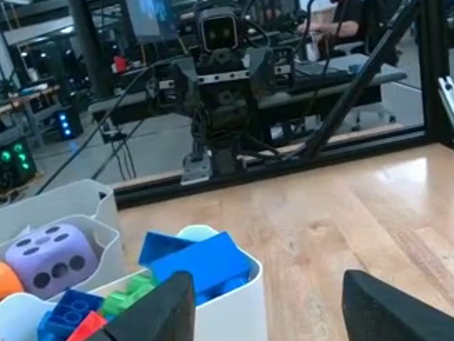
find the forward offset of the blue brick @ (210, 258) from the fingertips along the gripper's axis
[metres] 0.197
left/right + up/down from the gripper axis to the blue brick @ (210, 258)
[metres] left by 0.021, then down by 0.091
